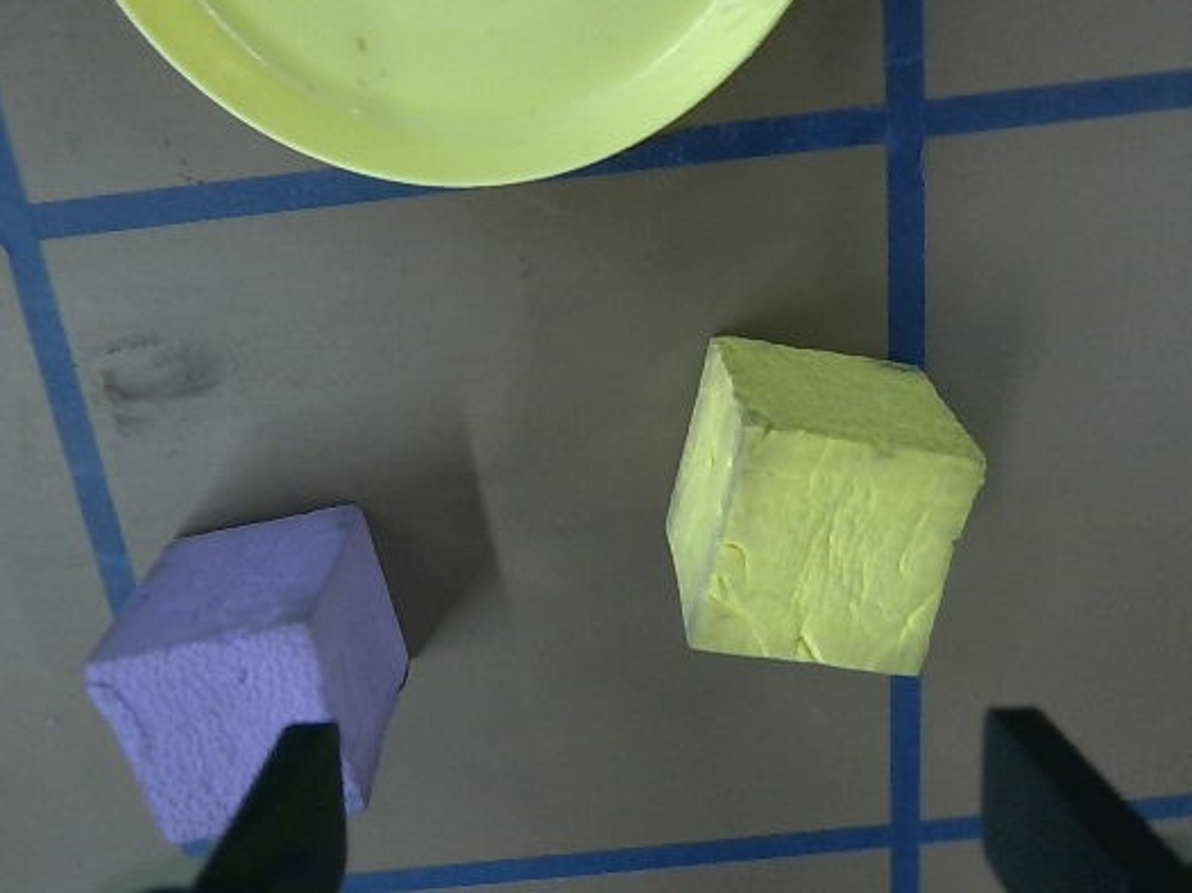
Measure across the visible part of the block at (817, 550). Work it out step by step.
Real size: about 8.2 cm
Edge pixels: (800, 660), (848, 355)
Size in the image = sqrt((848 - 800)^2 + (660 - 355)^2) = 309 px
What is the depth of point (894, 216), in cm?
28.3
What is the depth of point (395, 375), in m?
0.297
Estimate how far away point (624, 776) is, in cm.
34.6
